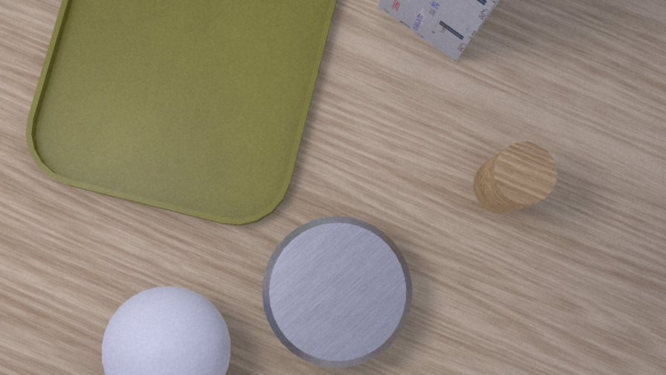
3D dist the can at <337, 292> to the surface at <501, 213> ... 118mm
spatial distance the cylinder at <515, 178> to the surface at <612, 90> ... 116mm
dist the surface at <313, 306> to the ball at <166, 335> ... 84mm
range to the cylinder at <515, 178> ... 479mm
depth to the ball at <166, 335> ... 453mm
the can at <337, 292> depth estimate ... 492mm
depth at the surface at <501, 213> ... 536mm
